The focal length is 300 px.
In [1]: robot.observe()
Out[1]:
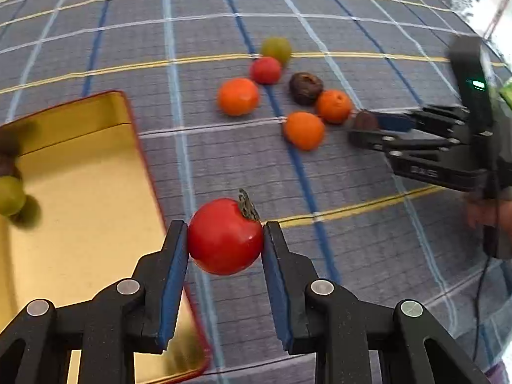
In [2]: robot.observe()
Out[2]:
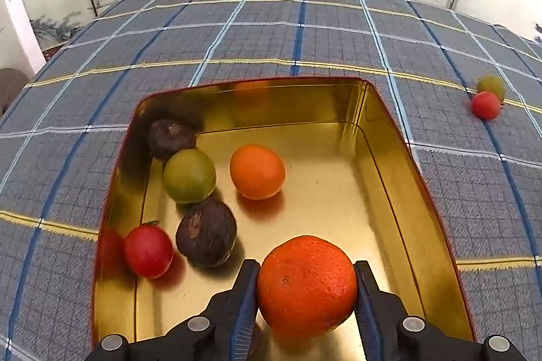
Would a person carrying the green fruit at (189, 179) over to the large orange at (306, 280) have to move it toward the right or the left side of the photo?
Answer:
right
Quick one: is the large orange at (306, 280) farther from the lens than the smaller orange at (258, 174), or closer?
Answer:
closer
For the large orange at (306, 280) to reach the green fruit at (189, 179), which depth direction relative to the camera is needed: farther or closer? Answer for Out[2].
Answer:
farther
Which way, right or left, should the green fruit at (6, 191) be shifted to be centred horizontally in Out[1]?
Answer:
right
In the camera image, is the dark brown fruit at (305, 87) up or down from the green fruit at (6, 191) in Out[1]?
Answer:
up
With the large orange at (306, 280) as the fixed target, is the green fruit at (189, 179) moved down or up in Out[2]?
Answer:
down
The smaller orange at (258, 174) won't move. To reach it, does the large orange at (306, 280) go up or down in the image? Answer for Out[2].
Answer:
up
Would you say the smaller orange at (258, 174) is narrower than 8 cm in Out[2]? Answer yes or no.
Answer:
yes
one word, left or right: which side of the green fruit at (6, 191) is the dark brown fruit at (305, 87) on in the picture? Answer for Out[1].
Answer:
right
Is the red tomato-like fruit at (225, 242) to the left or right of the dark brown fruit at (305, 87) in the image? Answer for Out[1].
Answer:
left
